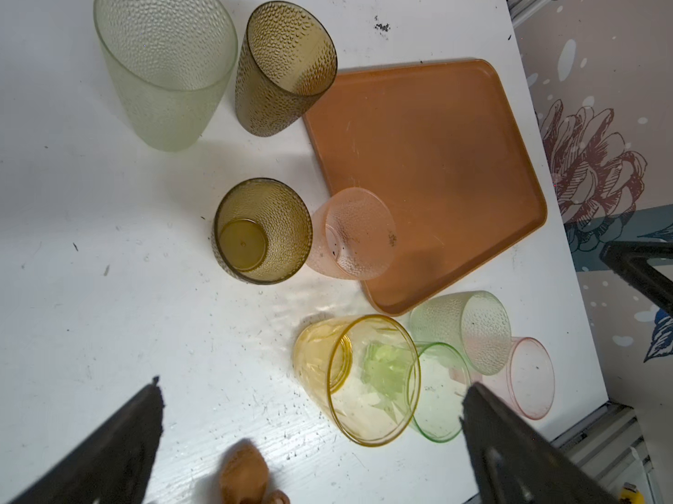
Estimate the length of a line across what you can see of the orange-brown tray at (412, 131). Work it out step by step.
Real span ~ 27.5 cm
Edge pixels: (391, 68), (465, 274)
Apparent span = sqrt((465 - 391)**2 + (274 - 68)**2) = 219 px
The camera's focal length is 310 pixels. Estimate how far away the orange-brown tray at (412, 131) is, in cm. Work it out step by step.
Depth = focal length * real span / apparent span = 310 * 27.5 / 219 = 38.9 cm
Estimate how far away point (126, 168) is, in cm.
26.3
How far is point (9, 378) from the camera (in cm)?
20.9
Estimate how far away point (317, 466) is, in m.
0.285
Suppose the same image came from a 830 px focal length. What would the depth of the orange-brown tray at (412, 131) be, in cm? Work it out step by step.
Depth = focal length * real span / apparent span = 830 * 27.5 / 219 = 104.2 cm
